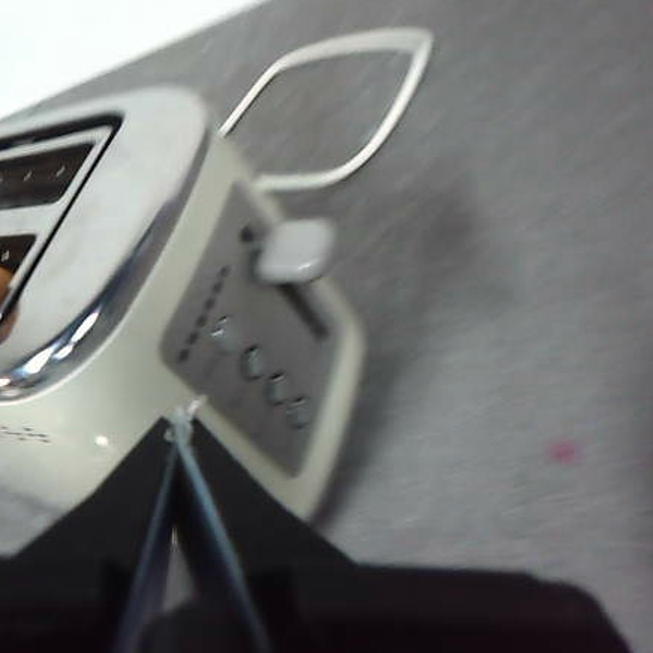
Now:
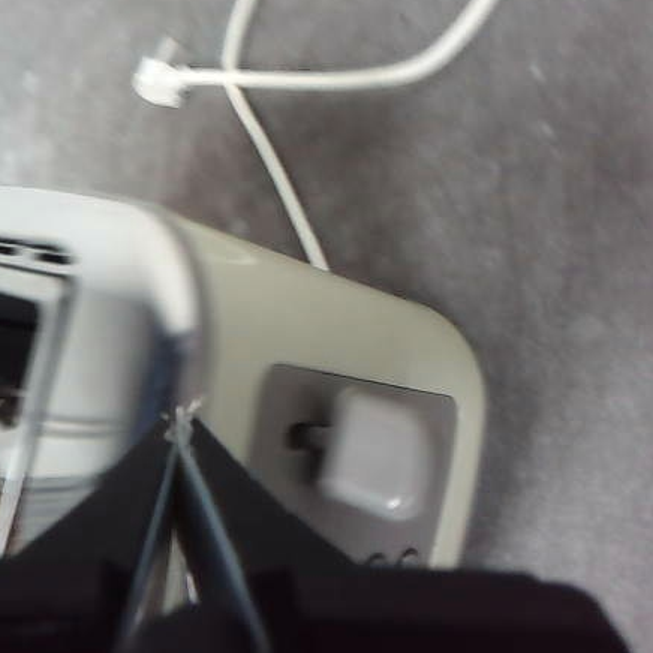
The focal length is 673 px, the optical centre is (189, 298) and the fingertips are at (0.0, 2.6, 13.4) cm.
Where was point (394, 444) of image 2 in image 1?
[309, 238]
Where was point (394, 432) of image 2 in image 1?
[310, 231]
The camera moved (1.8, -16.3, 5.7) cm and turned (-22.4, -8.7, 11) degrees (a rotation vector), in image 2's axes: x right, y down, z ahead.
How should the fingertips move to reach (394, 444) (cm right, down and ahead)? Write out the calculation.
Same point in image 1: (309, 238)
Lens distortion: small
With the camera's turn undone = (309, 238) rotated by (22.4, 8.7, -11) degrees = (398, -99)
Shift in y = -99 - 444 = -543 px
Pixels from centre = -99 - 298 = -397 px
Depth = (focal length · move down - pixels from centre · move ahead) / shift = (673 · (-16.3) - (-397) · 5.7) / (-543) = (-10969.9 - (-2262.9)) / (-543) = -8707 / (-543) = 16.0 cm
Right of the camera = (x - centre x) · depth / focal length = (394 - 189) · 16.0 / 673 = 4.9 cm
Down from the camera = (y - centre y) · depth / focal length = (444 - 298) · 16.0 / 673 = 3.5 cm
From the fingertips = (right, down, depth) - fingertips = (4.9, 3.5, 16.0) - (0.0, 2.6, 13.4) = (4.9, 0.9, 2.6) cm
Is that point where the fingertips would close? no
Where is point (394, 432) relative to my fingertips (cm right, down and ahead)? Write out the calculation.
Same point in image 1: (310, 231)
Lens distortion: small
With the camera's turn undone = (310, 231) rotated by (22.4, 8.7, -11) degrees = (398, -108)
Shift in y = -108 - 432 = -540 px
Pixels from centre = -108 - 298 = -406 px
Depth = (focal length · move down - pixels from centre · move ahead) / shift = (673 · (-16.3) - (-406) · 5.7) / (-540) = (-10969.9 - (-2314.2)) / (-540) = -8655.7 / (-540) = 16.0 cm
Right of the camera = (x - centre x) · depth / focal length = (394 - 189) · 16.0 / 673 = 4.9 cm
Down from the camera = (y - centre y) · depth / focal length = (432 - 298) · 16.0 / 673 = 3.2 cm
From the fingertips = (right, down, depth) - fingertips = (4.9, 3.2, 16.0) - (0.0, 2.6, 13.4) = (4.9, 0.6, 2.6) cm
Is that point where the fingertips would close? no
